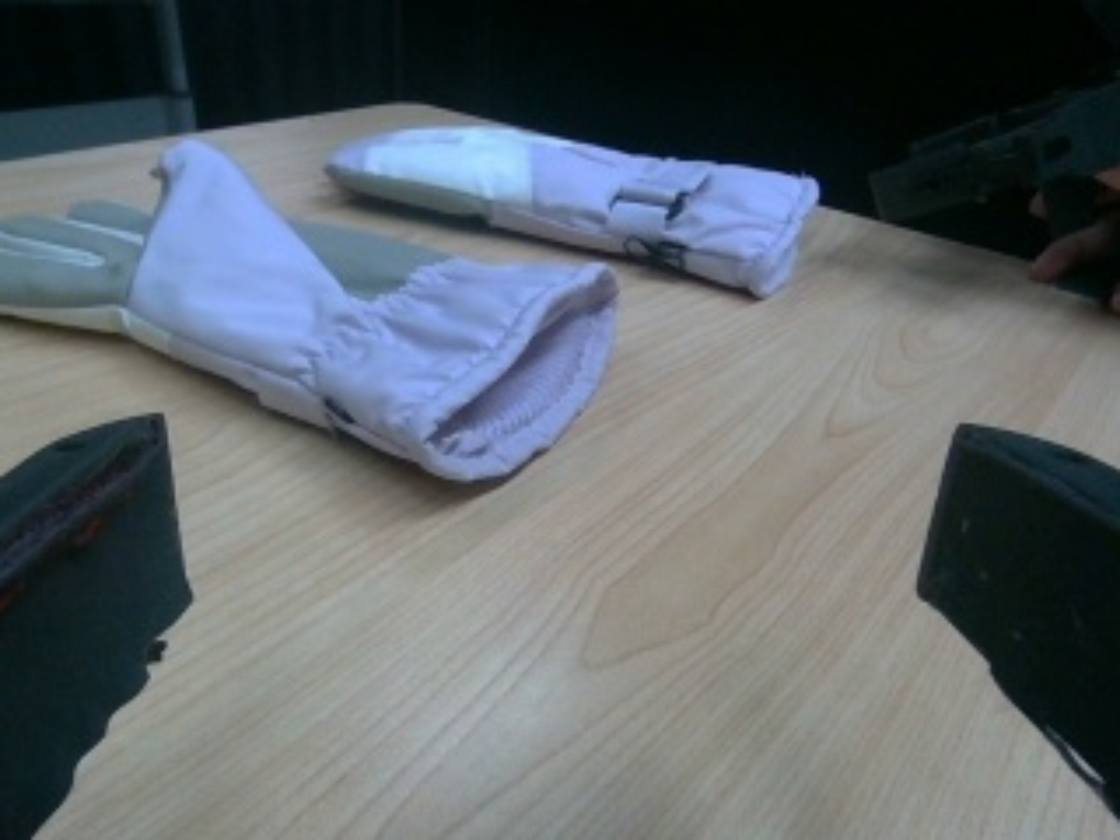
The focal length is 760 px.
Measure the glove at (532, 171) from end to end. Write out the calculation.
True span ~ 21.2 cm
Edges: (386, 133), (796, 240)
Span in pixels = sqrt((796 - 386)**2 + (240 - 133)**2) = 424 px
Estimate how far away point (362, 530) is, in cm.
19.3
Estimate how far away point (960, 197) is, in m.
0.327
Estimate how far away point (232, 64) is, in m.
0.880
